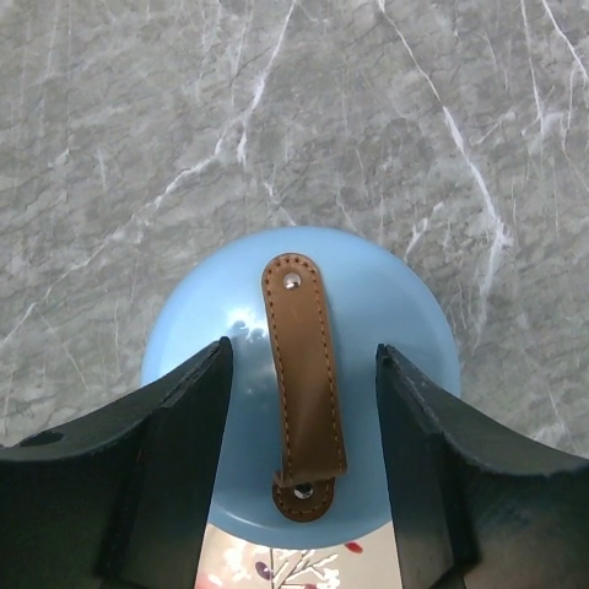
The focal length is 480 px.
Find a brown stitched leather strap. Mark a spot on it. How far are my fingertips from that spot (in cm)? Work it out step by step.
Where the fingertips would meet: at (303, 354), depth ≈ 14.9 cm
Brown stitched leather strap: at (295, 297), depth ≈ 15.2 cm
Forward = object depth - fingertip depth = 15.2 - 14.9 = 0.3 cm
Right of the fingertips ≈ -0.3 cm
Down from the fingertips ≈ -1.8 cm
Distance = √(forward² + right² + down²) = √(0.3² + (-0.3)² + (-1.8)²) = 1.8 cm
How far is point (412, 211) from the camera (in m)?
0.32
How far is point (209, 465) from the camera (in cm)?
12.4
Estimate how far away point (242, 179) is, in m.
0.32
